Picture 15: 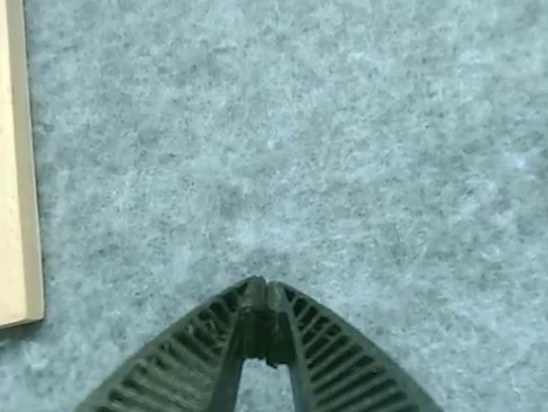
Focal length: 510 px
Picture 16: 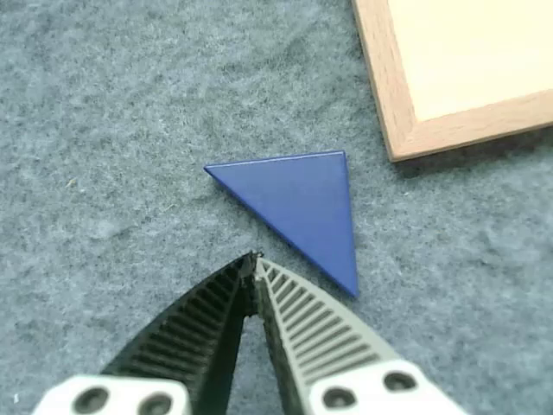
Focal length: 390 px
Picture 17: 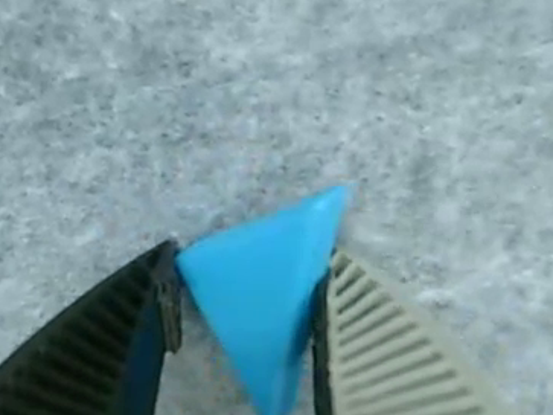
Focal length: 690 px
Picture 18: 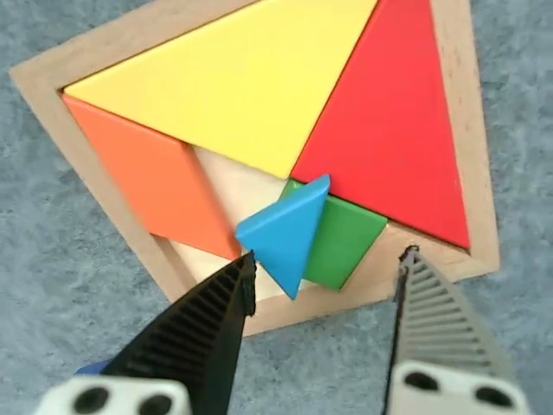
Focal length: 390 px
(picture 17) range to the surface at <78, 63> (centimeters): 9.2
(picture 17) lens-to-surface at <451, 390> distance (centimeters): 9.0
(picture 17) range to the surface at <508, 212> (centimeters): 11.0
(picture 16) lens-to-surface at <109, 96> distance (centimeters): 14.6
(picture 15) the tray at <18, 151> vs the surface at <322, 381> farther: tray at <18, 151>
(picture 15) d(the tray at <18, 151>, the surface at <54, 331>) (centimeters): 5.7
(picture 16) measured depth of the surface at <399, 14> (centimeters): 12.7
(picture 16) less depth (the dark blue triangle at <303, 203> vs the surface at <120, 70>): dark blue triangle at <303, 203>
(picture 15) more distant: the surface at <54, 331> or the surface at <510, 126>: surface at <54, 331>
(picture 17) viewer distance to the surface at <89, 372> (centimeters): 9.4
